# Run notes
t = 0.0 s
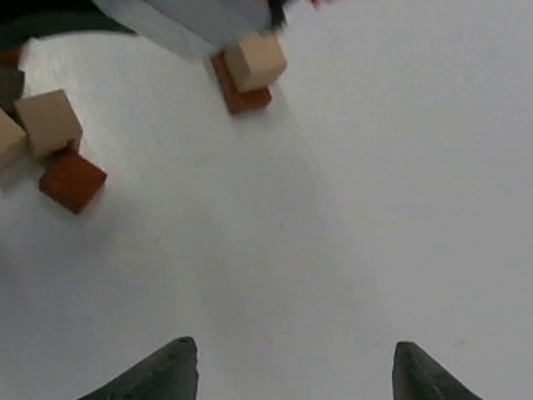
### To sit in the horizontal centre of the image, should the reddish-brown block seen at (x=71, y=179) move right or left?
right

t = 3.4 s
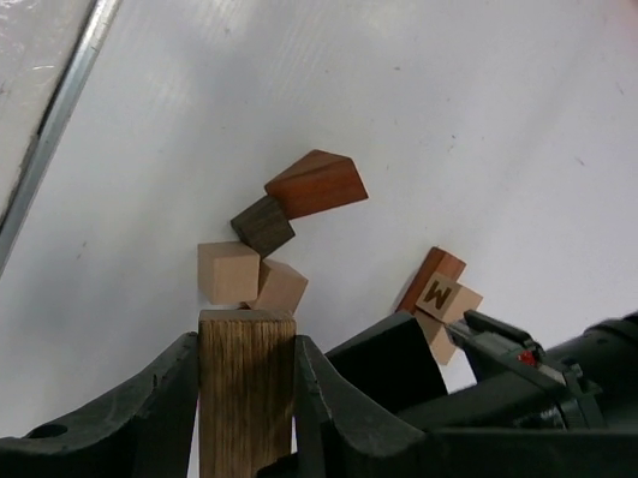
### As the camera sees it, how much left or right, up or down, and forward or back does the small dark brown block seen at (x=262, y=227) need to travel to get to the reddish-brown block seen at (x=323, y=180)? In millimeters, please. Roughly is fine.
right: 37 mm, up: 27 mm, back: 8 mm

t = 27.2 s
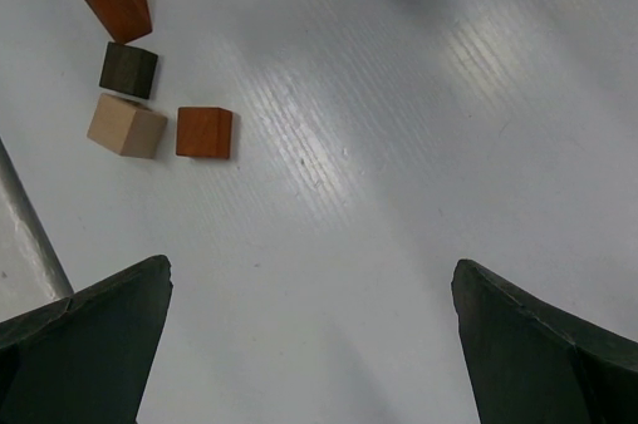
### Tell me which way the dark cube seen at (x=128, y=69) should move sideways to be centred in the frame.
right

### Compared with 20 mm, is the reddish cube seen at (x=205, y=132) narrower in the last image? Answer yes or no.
no

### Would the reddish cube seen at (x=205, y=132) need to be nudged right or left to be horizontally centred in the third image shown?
right

